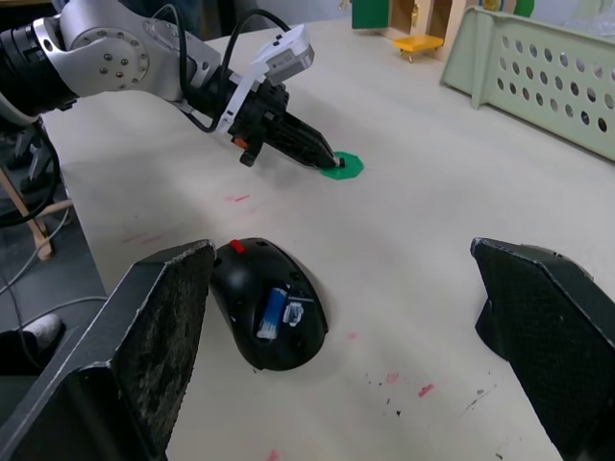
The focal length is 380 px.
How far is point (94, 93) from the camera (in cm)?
30.5
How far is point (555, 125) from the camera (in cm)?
43.0
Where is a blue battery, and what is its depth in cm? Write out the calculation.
Position in the image: (274, 312)
Edges: (265, 339), (280, 288)
Size in pixels = √((280 − 265)² + (339 − 288)²) = 53 px
True size ≈ 3.2 cm
Distance from the camera = focal length × true size / size in pixels = 380 × 3.2 / 53 = 22.9 cm
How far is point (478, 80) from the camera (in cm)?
49.0
